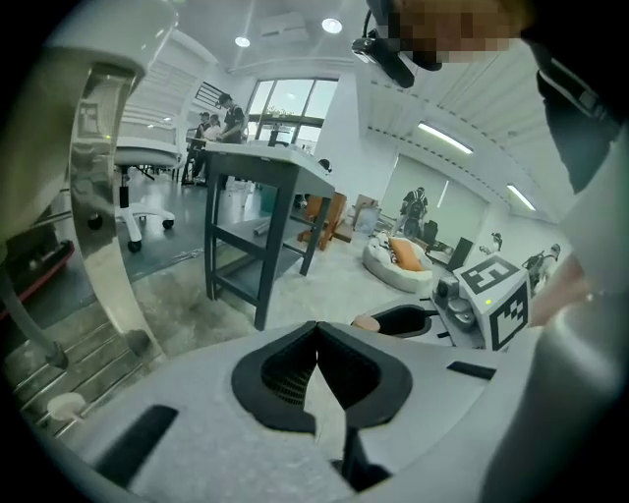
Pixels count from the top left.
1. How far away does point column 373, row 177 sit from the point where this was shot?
3938mm
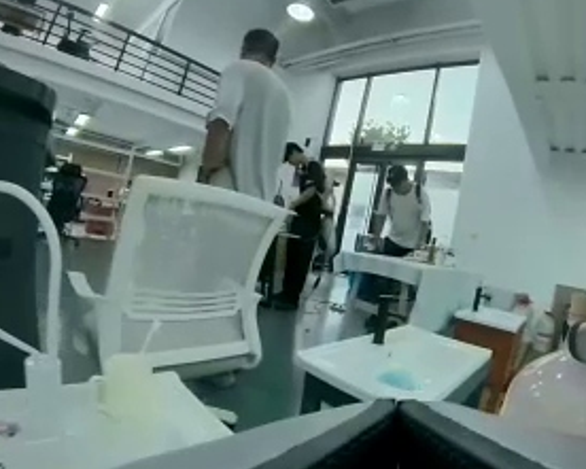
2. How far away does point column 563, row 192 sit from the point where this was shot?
3419mm
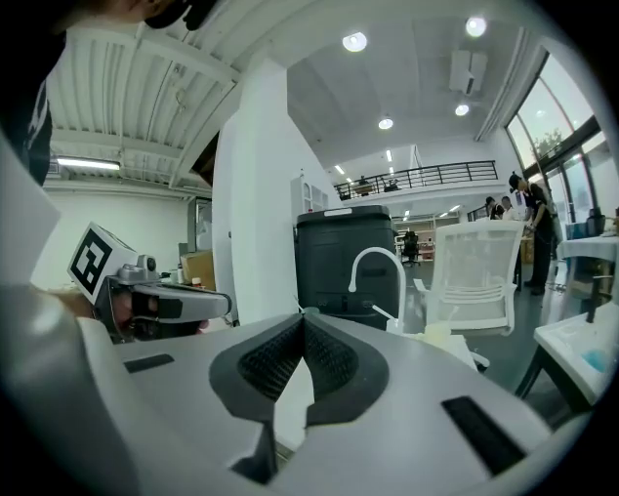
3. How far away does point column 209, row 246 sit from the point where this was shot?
1909mm
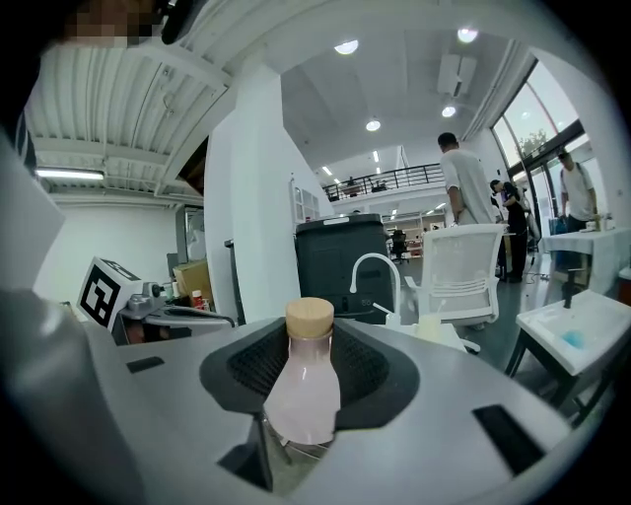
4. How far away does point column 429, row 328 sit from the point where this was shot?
421mm
